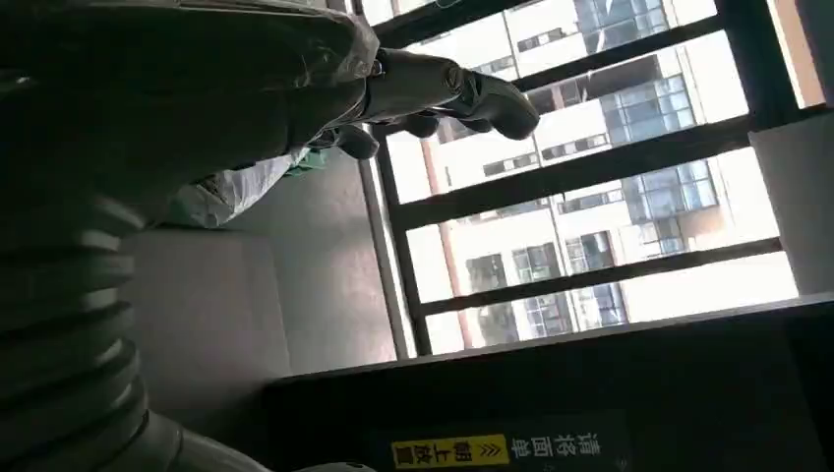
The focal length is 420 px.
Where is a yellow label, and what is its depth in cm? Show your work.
Location: (479, 449)
Edge pixels: (394, 455), (507, 449)
Apparent span = √((507 − 394)² + (455 − 449)²) = 113 px
Actual span ≈ 8.9 cm
Depth = focal length × actual span / apparent span = 420 × 8.9 / 113 = 33.1 cm
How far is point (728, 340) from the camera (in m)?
0.263
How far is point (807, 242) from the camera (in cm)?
160.1
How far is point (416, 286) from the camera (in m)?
2.365
